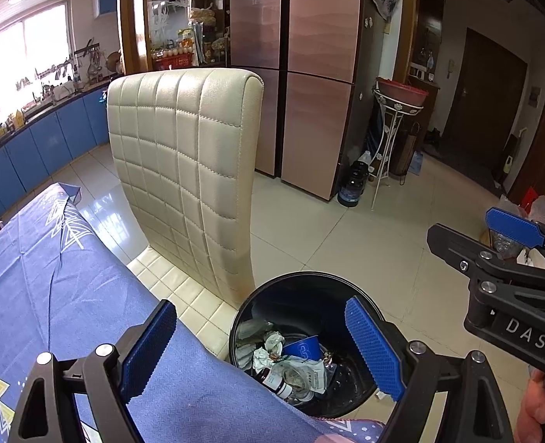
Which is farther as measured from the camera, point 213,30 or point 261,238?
point 213,30

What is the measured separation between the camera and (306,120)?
51.10 inches

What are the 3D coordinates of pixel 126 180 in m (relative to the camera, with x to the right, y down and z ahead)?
(-0.337, -0.100, 0.476)

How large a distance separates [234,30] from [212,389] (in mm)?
1691

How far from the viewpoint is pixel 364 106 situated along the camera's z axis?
1.330 metres

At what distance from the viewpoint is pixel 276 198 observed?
1586mm

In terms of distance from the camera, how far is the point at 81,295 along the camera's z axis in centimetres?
22.5

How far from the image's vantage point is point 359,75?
1.045m

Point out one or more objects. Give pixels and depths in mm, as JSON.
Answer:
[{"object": "black bin", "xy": [302, 344], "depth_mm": 436}, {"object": "blue patterned cloth", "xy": [66, 282], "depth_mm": 235}, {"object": "cream quilted chair", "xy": [187, 157], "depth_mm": 323}]

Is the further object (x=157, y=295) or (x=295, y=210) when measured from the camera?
(x=295, y=210)

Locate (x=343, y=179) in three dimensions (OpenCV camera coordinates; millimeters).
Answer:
(483, -285, 1565)

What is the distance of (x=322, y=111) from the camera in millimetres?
1201

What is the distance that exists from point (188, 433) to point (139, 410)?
0.054 meters

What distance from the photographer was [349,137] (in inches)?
51.72

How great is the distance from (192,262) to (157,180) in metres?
0.207

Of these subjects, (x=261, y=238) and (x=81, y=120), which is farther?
(x=81, y=120)

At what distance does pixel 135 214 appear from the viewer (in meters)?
0.562

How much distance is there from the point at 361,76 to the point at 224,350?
1.377 metres
